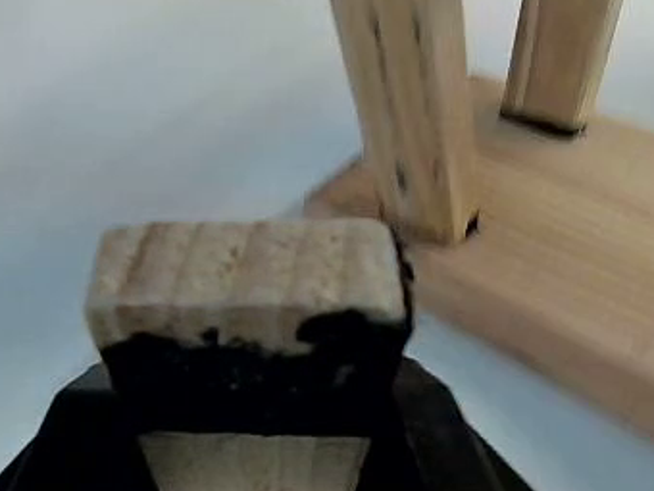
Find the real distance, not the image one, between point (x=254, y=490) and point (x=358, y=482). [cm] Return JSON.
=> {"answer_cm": 1.5}
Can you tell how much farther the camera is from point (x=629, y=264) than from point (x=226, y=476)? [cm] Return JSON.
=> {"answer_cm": 15.5}
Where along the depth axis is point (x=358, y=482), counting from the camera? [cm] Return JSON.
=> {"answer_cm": 8.3}
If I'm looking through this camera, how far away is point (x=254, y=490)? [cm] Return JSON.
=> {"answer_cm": 8.1}
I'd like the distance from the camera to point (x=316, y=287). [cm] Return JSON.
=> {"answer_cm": 6.1}
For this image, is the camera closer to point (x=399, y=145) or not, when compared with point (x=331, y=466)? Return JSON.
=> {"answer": false}
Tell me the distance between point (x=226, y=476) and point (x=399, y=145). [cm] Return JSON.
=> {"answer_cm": 15.2}
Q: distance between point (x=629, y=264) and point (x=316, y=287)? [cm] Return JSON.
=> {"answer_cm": 20.4}
